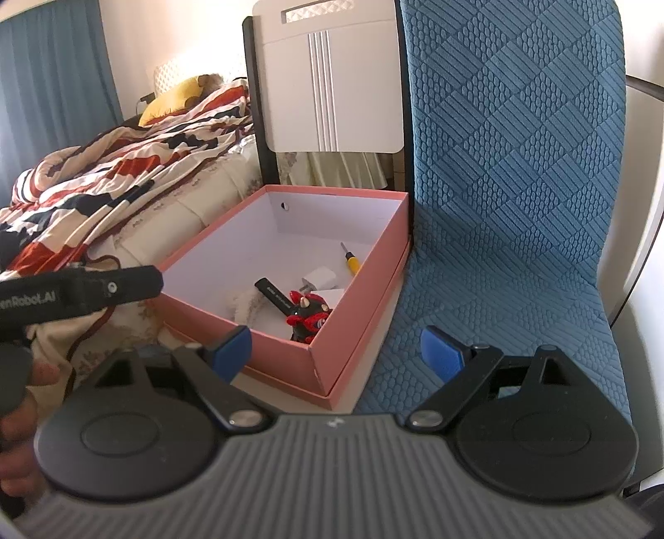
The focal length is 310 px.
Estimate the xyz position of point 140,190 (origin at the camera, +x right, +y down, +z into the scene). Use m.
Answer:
(-0.380, -0.129, 0.501)

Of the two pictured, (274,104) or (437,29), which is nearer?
(437,29)

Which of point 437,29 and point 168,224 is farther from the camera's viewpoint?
point 168,224

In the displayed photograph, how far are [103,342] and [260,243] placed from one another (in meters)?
0.38

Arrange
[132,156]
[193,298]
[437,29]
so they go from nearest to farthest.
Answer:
1. [437,29]
2. [193,298]
3. [132,156]

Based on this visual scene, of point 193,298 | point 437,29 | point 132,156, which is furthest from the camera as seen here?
point 132,156

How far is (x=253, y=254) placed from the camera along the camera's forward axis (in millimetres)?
614

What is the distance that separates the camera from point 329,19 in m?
0.43

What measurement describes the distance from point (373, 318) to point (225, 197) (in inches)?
15.40

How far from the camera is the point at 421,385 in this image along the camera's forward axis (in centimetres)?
34.8

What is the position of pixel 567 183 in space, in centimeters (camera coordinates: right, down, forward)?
(36.4, -11.6, 37.7)

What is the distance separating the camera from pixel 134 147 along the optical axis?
1031 millimetres

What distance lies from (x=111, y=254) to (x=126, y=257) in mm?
27

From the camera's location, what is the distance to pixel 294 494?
38 mm

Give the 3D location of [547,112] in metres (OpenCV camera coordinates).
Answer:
(0.312, -0.214, 0.342)

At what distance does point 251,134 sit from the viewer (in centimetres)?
82.0

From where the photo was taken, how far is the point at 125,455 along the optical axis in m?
0.04

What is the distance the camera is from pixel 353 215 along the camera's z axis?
579 mm

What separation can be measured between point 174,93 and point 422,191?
1.86 m

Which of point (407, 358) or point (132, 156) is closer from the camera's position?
point (407, 358)

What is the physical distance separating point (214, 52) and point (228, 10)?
29.7 centimetres

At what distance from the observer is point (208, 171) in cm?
61.7

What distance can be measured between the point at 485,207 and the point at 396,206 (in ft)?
0.51
